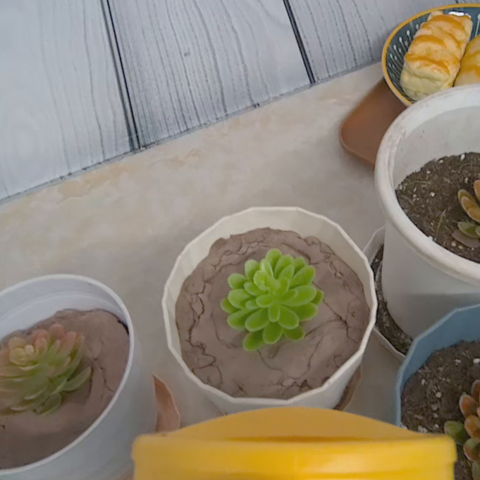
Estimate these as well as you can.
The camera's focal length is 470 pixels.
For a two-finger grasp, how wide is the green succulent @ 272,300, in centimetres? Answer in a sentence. Measured across, the green succulent @ 272,300 comes to 5.9 cm.
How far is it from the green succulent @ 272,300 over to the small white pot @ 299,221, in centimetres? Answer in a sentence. The actual distance between the green succulent @ 272,300 and the small white pot @ 299,221 is close to 6.6 cm.
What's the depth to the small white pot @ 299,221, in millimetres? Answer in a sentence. From the viewpoint of this photo, the small white pot @ 299,221 is 331 mm away.
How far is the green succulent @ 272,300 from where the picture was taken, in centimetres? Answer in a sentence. From the viewpoint of this photo, the green succulent @ 272,300 is 29.4 cm away.
